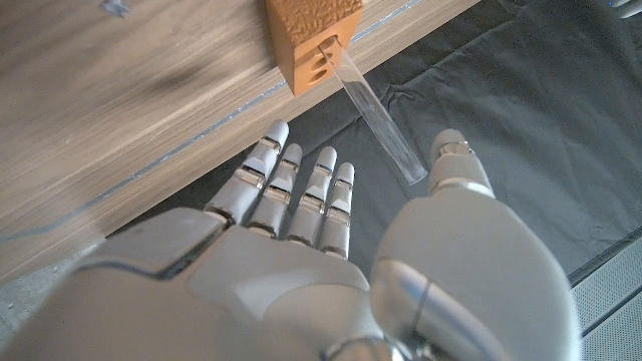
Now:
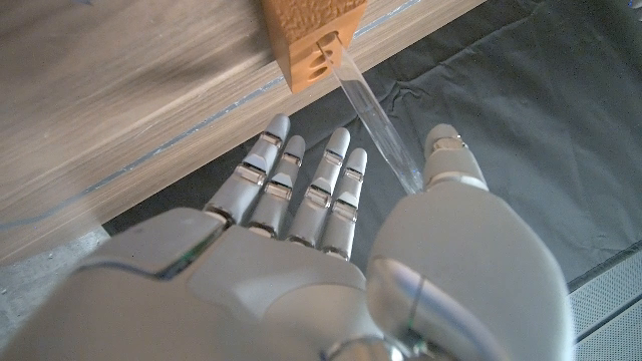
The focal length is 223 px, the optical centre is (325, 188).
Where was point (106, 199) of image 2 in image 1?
[113, 208]
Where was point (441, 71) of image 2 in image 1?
[433, 74]
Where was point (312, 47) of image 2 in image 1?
[314, 51]
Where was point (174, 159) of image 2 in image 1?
[178, 167]
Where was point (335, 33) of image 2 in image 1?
[335, 37]
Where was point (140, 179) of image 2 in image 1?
[146, 188]
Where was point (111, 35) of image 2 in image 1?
[135, 44]
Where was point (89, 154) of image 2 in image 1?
[103, 161]
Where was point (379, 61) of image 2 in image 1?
[375, 65]
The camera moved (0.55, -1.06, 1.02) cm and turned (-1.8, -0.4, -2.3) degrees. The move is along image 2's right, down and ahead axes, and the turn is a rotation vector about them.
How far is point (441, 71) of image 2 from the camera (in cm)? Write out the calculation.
In image 1: (433, 74)
Lens distortion: small, but non-square pixels can throw off triangulation
Depth ≈ 56.6 cm
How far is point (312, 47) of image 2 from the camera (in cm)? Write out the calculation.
In image 1: (314, 51)
Lens distortion: small, but non-square pixels can throw off triangulation
Depth ≈ 14.6 cm
